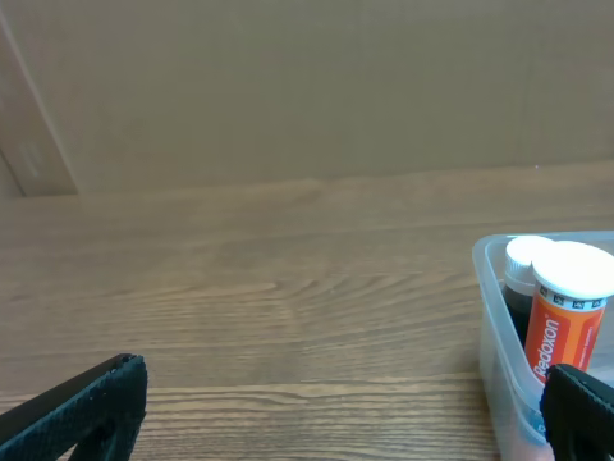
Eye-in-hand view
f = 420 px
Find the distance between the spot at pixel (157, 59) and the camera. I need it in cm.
about 55.6 cm

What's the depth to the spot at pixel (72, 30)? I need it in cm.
about 54.7 cm

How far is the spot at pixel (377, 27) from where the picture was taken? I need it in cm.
about 51.0 cm

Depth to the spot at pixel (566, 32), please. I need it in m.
about 0.490 m

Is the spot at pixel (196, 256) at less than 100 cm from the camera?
yes

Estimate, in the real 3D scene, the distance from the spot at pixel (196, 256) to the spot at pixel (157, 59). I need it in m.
about 0.274 m

